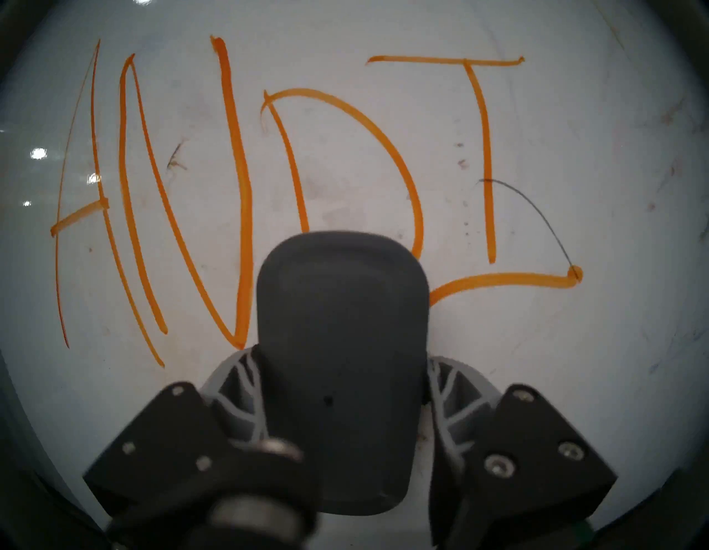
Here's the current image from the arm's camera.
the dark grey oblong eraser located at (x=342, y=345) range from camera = 89 millimetres
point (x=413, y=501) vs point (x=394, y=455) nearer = point (x=394, y=455)
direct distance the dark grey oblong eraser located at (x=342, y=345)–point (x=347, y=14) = 124 millimetres
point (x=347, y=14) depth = 90 millimetres
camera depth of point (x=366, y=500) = 97 millimetres
